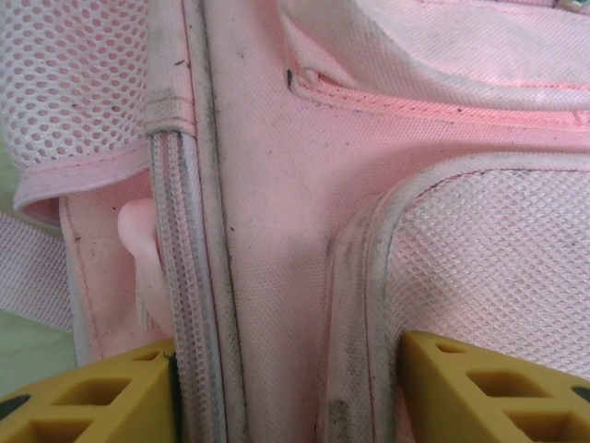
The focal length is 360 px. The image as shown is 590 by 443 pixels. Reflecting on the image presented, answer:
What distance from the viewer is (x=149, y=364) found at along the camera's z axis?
0.249ft

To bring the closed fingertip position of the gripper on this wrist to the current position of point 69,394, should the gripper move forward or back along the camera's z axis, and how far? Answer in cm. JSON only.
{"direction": "back", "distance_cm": 2.7}

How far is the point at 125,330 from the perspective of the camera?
0.350ft

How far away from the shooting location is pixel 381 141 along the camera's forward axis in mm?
97

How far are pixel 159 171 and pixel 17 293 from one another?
76mm

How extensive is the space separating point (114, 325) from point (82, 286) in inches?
0.59

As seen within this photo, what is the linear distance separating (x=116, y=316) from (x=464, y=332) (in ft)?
0.315

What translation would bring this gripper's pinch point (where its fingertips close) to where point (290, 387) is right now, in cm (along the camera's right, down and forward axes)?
(-0.1, 0.7, -0.6)

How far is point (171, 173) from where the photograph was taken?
0.079 m

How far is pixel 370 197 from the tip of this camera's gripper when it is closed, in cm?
4.5

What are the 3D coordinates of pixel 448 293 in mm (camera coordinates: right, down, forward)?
(37, 18, 85)

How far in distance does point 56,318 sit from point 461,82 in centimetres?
14.2

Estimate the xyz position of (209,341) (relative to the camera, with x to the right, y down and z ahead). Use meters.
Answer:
(-0.018, 0.028, 0.081)

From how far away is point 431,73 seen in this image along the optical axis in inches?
3.61

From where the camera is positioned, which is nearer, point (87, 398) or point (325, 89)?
point (87, 398)

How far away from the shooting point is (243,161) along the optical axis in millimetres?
87

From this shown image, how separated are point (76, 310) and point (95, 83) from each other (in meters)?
0.066

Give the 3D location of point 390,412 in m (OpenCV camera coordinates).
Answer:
(0.023, 0.044, 0.082)

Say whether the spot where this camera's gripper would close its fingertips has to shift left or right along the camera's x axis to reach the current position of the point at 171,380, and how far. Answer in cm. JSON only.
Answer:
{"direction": "left", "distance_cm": 2.7}

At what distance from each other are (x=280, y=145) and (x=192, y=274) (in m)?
0.038

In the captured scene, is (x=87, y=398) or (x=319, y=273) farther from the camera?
(x=319, y=273)

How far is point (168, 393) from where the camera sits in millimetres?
74

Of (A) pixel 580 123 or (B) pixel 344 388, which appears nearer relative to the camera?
(B) pixel 344 388

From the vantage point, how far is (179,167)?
0.079 metres

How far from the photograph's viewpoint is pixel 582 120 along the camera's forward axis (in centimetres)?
10.4
